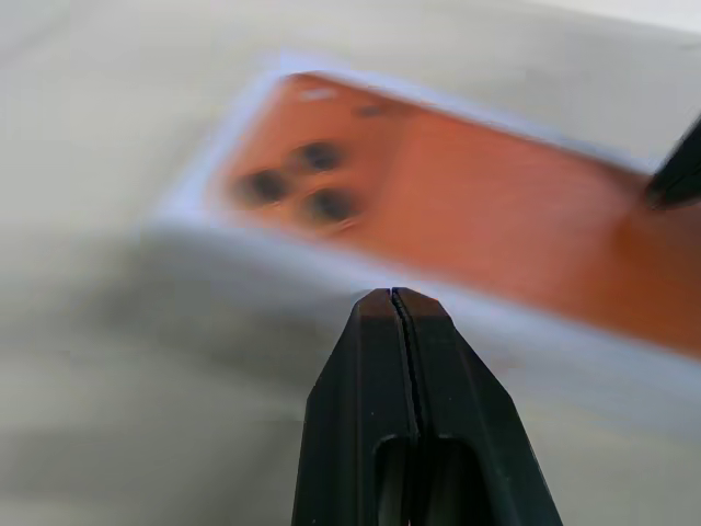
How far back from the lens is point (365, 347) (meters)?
0.069
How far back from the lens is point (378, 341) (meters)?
0.070
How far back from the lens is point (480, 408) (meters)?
0.061
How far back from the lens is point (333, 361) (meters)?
0.071
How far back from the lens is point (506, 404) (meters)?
0.063
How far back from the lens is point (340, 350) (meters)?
0.073
